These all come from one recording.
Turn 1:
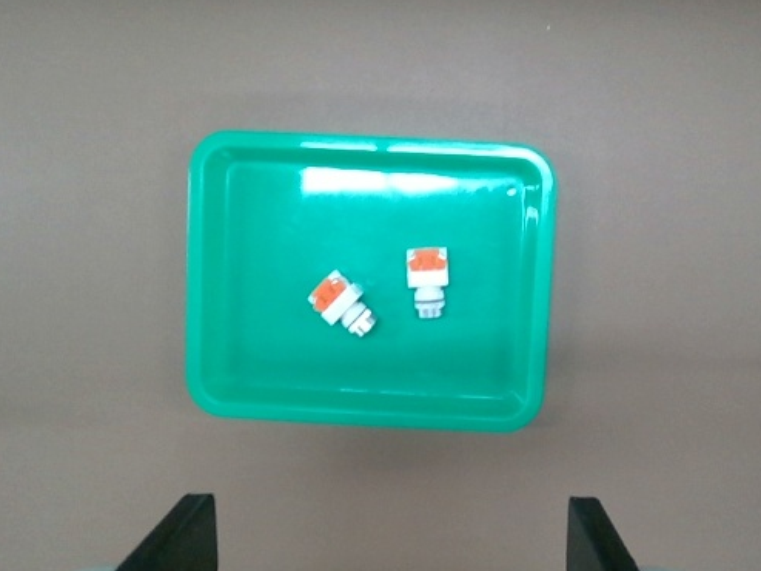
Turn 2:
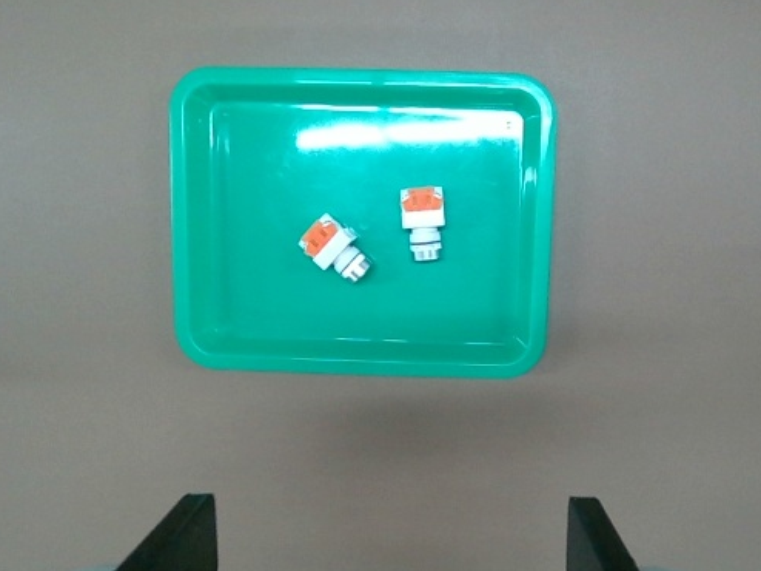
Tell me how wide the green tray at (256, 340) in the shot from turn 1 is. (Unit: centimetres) About 33.2 cm.
